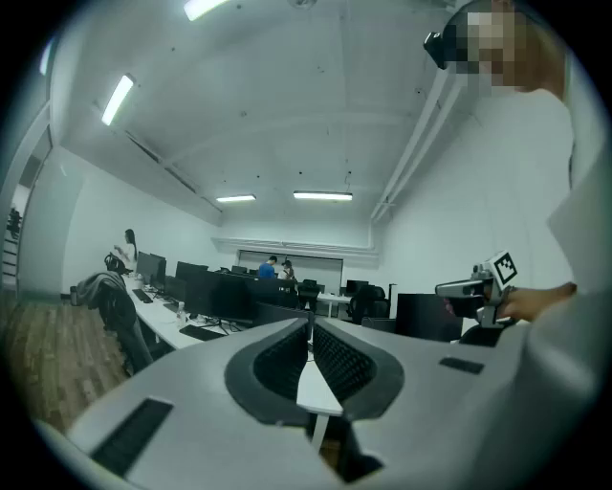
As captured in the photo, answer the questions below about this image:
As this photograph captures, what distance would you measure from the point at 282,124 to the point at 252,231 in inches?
134.84

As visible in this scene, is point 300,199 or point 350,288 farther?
point 300,199

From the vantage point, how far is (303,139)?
2199mm

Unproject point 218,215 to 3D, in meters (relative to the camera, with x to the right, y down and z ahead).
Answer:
(-3.319, -1.094, 4.830)

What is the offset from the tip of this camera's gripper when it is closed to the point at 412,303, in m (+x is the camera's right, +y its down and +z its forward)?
(0.609, 0.292, 0.592)

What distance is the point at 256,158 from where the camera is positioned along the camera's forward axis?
2704 millimetres

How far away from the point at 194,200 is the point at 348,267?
201.69 inches

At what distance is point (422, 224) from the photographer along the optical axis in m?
1.853

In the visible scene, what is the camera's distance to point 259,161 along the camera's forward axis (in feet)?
9.132

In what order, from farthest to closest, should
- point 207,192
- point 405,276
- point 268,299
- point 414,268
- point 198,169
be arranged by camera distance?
1. point 207,192
2. point 198,169
3. point 405,276
4. point 414,268
5. point 268,299

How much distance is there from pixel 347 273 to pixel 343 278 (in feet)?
0.640

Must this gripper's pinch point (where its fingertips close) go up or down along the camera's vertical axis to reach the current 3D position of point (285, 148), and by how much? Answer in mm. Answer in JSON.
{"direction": "up", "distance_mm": 1890}

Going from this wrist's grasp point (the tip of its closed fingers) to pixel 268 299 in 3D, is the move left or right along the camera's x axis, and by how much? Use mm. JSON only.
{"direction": "left", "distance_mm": 385}

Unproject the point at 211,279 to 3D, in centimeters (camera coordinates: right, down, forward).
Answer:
(-76.7, 28.0, 101.7)

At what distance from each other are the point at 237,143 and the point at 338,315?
4796mm

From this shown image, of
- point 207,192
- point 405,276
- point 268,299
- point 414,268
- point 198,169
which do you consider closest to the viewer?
point 268,299

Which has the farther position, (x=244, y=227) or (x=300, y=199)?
(x=244, y=227)

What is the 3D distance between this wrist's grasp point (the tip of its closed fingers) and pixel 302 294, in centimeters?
328.7

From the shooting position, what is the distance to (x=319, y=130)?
199.2 centimetres

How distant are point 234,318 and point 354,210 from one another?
4.056m

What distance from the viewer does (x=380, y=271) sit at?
12.034ft

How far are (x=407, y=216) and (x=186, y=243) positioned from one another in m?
5.548

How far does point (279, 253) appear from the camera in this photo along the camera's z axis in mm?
4469

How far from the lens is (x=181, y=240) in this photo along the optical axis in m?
3.323

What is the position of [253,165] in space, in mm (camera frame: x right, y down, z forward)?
(-1207, -1806, 2898)

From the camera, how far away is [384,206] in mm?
2841

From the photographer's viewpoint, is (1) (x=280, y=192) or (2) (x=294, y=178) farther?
(1) (x=280, y=192)
